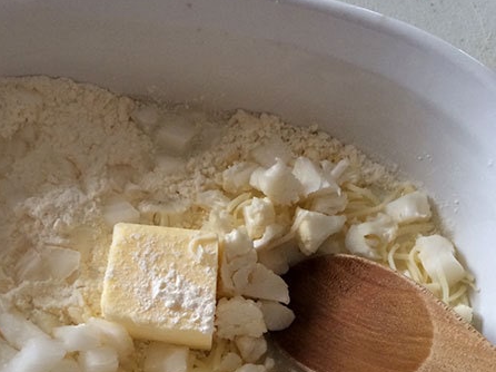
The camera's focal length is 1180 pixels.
Along the viewing direction, how far away is the chopped onion near (22, 371)? Measure in inches. Leave out the unit.
Answer: 16.2
Depth reading at the pat of butter? Measure in inches. Leave out the unit.
Answer: 16.2
what's the real distance the chopped onion near (22, 371) to the pat of butter near (162, 283)
Measure in inches. Leave out the unit.
Answer: 2.3
For this image, determine the depth of point (69, 94). Measure in inches. Leave out the unit.
Answer: 17.4
Work out how far point (256, 192) is from point (1, 128). Measure in inches. Leave out the unit.
Answer: 3.8
